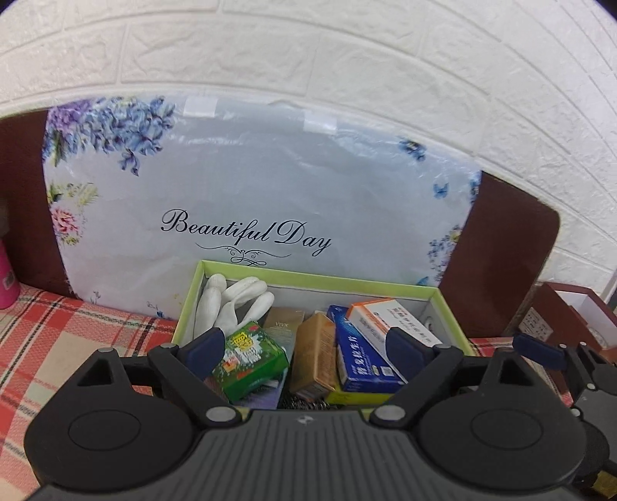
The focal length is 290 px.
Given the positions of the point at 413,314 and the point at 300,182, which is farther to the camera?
the point at 413,314

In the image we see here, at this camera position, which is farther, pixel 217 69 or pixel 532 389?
pixel 217 69

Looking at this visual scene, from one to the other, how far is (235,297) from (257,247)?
0.183ft

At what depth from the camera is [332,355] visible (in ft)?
0.809

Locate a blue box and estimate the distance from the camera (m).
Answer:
[358,355], 0.251 m

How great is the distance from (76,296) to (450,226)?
49.4 cm

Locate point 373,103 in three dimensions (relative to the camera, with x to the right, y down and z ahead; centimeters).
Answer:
(6.7, -15.3, 24.4)

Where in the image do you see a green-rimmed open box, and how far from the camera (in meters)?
(316,278), 0.305 meters

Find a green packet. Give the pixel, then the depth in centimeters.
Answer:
(253, 355), 23.0 centimeters

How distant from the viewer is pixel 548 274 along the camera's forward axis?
0.392 meters

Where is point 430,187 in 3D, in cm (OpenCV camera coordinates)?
(12.9, -7.6, 26.8)

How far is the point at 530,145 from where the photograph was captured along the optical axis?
266 mm

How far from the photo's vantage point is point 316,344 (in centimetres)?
24.5

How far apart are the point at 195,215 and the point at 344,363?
0.197 m

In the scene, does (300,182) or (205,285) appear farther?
(205,285)

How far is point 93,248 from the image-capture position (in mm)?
268

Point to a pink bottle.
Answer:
(5, 277)

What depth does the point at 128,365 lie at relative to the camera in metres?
0.082

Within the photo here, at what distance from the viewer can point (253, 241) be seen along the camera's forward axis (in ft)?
0.933

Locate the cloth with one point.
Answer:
(58, 331)

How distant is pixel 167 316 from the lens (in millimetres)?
332

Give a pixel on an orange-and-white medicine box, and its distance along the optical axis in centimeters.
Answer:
(389,320), 28.2 centimeters

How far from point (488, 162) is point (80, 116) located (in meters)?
0.457
